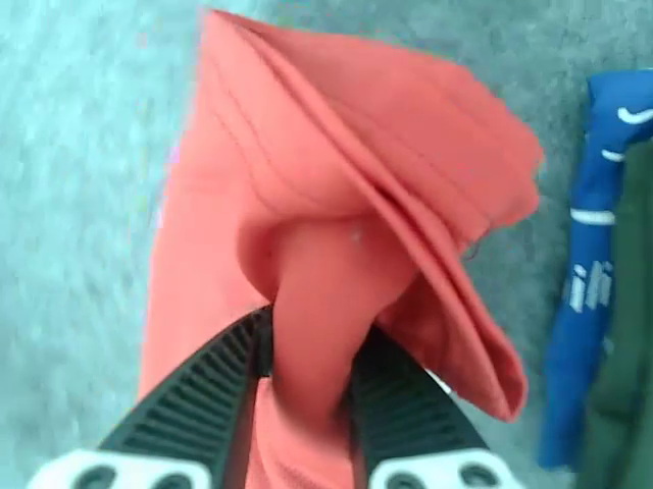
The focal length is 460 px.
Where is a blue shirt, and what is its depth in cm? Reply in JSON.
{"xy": [587, 294], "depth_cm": 17.5}
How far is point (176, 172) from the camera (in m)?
0.188
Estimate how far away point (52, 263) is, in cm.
21.1
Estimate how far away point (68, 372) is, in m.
0.228
